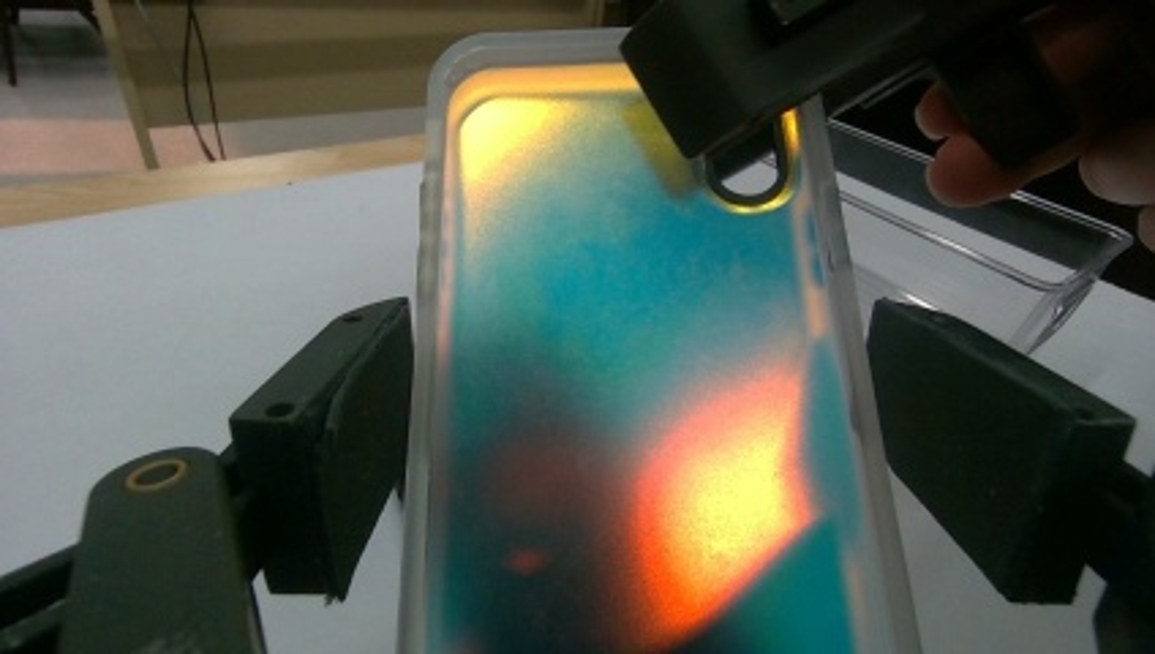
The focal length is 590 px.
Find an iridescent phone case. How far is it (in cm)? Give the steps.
Location: (646, 510)
Edge pixels: (418, 343), (859, 343)
Span in the image = 859 - 418 = 441 px
True span: about 6.6 cm
Distance = focal length * true span / span in the image = 590 * 6.6 / 441 = 8.8 cm
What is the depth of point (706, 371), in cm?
8.8
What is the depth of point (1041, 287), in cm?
22.1
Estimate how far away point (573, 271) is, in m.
0.093
